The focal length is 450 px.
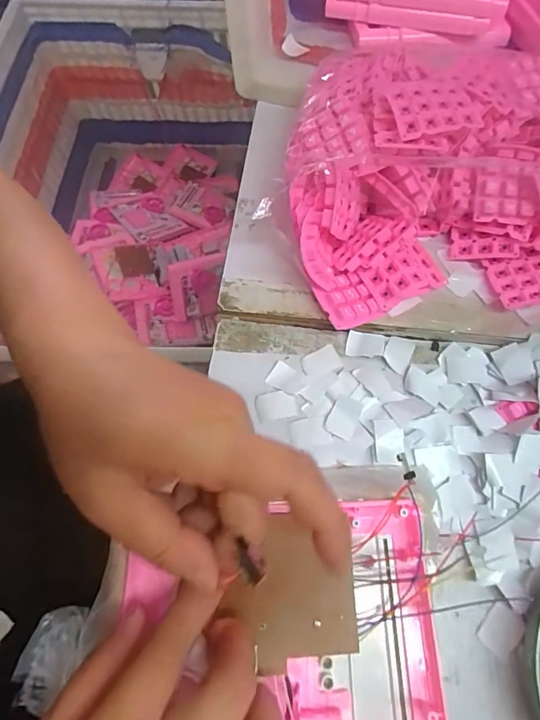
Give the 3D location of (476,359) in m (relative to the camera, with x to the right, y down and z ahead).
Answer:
(0.160, -0.002, 0.335)

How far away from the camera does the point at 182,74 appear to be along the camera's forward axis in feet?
3.444

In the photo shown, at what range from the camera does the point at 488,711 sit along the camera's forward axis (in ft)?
0.869

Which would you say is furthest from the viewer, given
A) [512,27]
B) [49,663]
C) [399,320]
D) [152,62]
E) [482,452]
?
[152,62]

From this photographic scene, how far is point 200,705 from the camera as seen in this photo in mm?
195

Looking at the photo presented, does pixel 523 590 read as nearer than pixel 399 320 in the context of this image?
Yes

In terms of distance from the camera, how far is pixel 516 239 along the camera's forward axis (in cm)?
33.2

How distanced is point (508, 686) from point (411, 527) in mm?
105

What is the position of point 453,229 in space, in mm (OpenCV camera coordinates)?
(153, -109, 355)

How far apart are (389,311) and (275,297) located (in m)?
0.089

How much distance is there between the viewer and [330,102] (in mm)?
327

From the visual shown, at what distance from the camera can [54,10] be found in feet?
3.080

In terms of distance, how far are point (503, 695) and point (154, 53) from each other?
1.221 metres

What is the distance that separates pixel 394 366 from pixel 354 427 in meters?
0.059

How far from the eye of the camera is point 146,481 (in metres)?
0.187

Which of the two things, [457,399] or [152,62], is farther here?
[152,62]

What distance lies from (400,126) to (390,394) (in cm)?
19.0

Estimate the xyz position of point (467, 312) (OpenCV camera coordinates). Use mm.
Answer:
(156, -39, 339)

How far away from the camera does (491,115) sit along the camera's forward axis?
0.315 meters

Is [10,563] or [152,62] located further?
[152,62]

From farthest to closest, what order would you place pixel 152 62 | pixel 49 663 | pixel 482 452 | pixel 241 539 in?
pixel 152 62 > pixel 482 452 > pixel 49 663 > pixel 241 539

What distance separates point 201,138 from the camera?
4.091 ft

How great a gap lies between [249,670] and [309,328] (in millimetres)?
220
